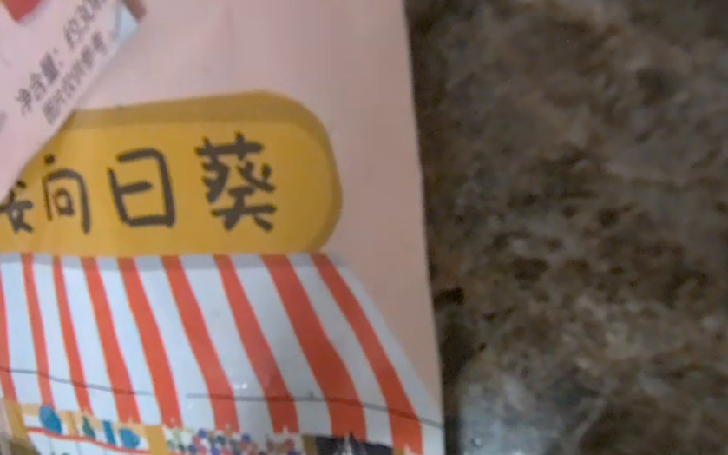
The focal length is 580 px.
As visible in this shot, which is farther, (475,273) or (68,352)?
(68,352)

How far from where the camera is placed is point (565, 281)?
0.257ft

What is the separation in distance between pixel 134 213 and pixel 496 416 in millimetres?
66

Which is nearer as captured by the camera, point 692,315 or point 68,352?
point 692,315

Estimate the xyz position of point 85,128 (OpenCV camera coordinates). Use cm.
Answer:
(-4.7, -1.5, 9.8)

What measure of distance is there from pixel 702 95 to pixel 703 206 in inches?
0.47

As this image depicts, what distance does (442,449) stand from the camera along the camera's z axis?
8.7 cm

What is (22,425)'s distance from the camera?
12.3 cm

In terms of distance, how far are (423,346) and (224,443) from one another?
0.04m

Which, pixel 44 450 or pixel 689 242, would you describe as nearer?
pixel 689 242

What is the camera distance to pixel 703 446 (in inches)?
3.03

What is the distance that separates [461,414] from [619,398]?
23 mm

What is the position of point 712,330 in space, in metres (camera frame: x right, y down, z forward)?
(0.043, 0.012, 0.073)

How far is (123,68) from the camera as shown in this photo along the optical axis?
0.303 feet

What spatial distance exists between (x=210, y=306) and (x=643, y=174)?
0.07 meters

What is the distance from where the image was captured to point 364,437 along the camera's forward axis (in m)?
0.10

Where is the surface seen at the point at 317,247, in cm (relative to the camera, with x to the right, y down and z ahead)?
(-0.7, 0.3, 8.7)

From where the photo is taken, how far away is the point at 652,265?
0.07 meters

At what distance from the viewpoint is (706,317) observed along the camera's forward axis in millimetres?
73

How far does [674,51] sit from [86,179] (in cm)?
8.9

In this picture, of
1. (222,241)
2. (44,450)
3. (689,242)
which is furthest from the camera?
(44,450)

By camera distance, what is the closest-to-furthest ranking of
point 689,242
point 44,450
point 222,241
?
point 689,242, point 222,241, point 44,450

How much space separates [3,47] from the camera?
0.10 metres
